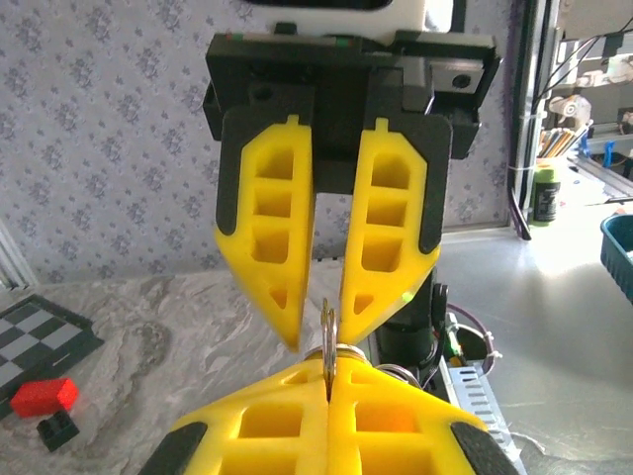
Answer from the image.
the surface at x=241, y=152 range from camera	11.4 cm
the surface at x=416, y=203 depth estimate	11.0 cm
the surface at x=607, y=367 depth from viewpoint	43.6 cm
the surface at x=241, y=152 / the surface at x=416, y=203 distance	5.3 cm
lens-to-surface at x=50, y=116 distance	67.3 cm
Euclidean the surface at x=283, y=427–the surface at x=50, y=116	80.1 cm
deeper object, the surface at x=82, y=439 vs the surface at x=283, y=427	the surface at x=82, y=439
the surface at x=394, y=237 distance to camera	10.8 cm
